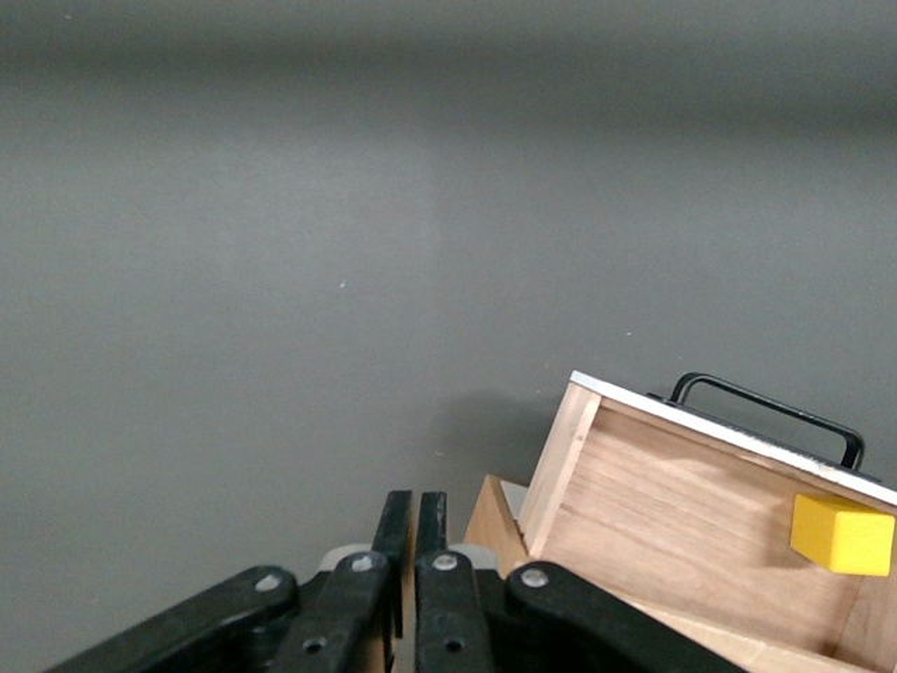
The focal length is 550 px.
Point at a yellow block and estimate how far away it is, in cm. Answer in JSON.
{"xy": [845, 536], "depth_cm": 41.7}
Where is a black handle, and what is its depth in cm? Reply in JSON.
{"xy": [855, 449], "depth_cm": 43.7}
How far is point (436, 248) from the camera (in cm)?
55.5
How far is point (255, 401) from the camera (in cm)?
55.7
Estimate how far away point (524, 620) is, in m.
0.107
